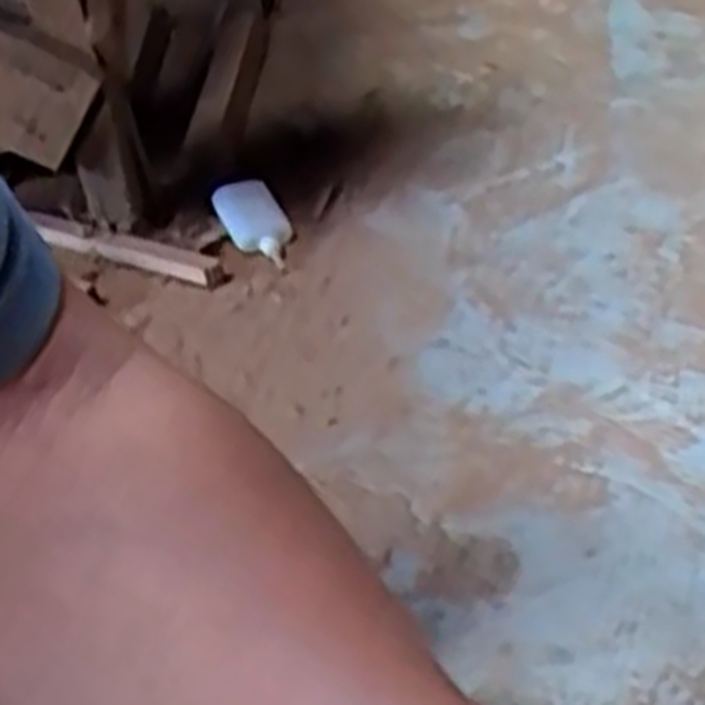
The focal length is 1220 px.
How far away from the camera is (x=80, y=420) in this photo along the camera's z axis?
33.9 centimetres

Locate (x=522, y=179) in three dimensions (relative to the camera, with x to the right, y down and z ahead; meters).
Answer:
(0.153, -0.156, 1.092)

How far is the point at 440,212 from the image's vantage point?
105.4cm

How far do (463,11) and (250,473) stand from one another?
3.569 ft

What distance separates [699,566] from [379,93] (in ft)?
2.147

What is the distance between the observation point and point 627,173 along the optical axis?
3.533 ft

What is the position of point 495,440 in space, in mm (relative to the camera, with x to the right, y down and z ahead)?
(102, 62, 869)

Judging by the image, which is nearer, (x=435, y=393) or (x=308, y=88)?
(x=435, y=393)

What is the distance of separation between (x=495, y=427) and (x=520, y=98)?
16.54 inches

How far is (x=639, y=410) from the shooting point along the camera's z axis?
87.3 cm

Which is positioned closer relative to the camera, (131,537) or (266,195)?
(131,537)

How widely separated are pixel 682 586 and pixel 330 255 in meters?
0.424

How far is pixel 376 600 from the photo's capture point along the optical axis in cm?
32.6

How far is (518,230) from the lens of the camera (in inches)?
41.10

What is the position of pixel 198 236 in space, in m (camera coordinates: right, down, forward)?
(-0.131, -0.100, 1.062)

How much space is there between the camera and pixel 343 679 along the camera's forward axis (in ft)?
0.992

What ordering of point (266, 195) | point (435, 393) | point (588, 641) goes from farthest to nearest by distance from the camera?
point (266, 195), point (435, 393), point (588, 641)

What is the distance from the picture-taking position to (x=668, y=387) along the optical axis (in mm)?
882

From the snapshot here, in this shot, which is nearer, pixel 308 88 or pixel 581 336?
pixel 581 336

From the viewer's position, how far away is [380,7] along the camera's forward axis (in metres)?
1.360

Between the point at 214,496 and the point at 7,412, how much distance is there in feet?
0.190

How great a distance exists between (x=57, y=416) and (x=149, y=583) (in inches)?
2.14

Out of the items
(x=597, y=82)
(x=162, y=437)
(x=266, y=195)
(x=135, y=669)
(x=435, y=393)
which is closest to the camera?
(x=135, y=669)
